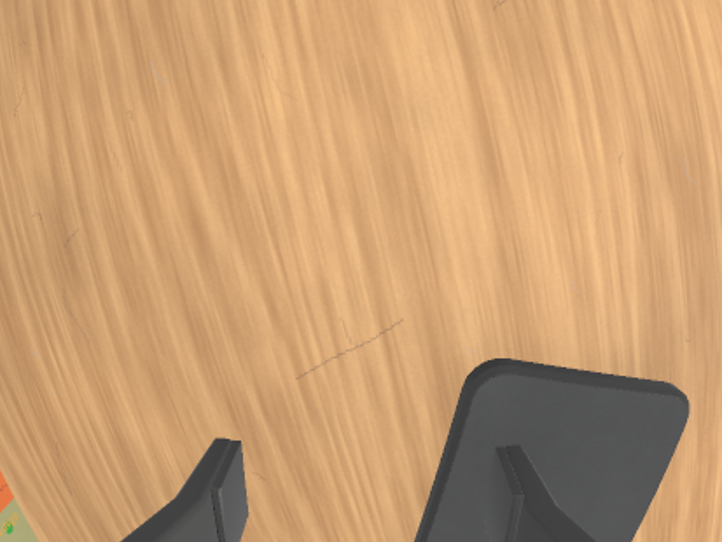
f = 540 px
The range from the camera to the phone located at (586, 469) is 14.0 cm.
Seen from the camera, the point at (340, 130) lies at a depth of 12.9 cm.
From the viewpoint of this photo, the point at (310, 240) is 13.5 cm away.
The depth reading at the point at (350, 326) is 14.0 cm.
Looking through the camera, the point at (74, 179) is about 13.2 cm away.
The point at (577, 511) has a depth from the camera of 14.4 cm.
